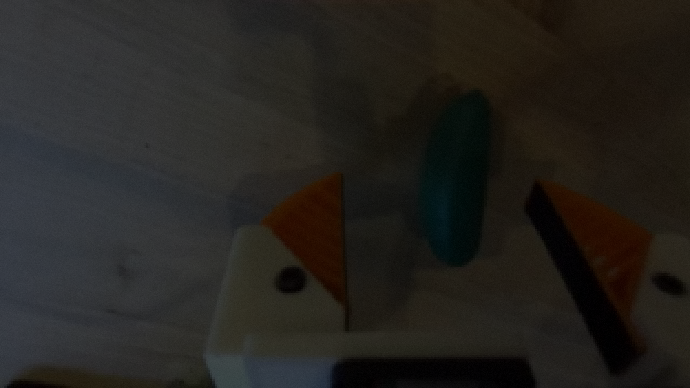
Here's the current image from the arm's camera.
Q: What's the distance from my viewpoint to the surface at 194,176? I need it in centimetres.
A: 18.9
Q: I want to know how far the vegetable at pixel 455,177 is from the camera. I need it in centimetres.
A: 18.5
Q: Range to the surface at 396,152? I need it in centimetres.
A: 20.6
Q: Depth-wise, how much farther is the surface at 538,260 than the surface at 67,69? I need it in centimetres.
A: 8.3
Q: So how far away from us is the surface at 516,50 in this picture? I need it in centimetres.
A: 20.2
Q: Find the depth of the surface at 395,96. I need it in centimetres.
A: 19.7
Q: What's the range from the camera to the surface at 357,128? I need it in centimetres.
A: 19.8
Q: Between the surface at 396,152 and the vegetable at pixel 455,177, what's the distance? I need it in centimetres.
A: 3.6
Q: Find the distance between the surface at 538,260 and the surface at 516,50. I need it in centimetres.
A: 12.9
